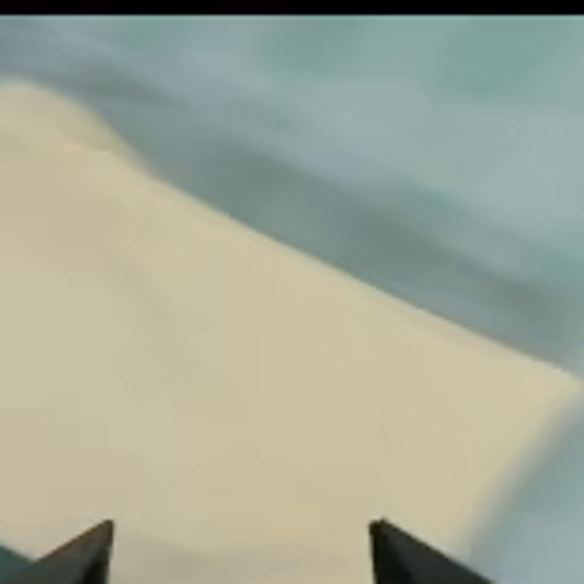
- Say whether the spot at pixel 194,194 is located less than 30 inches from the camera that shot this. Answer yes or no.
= yes
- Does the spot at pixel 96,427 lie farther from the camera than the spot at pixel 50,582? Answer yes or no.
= yes
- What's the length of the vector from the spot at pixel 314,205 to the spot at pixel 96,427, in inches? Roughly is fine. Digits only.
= 5
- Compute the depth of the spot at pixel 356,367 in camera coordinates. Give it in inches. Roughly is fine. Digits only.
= 14
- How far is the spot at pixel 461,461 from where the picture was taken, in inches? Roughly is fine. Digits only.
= 13
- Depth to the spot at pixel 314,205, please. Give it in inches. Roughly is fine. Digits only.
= 14
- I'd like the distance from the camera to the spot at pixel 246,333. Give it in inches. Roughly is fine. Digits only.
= 14
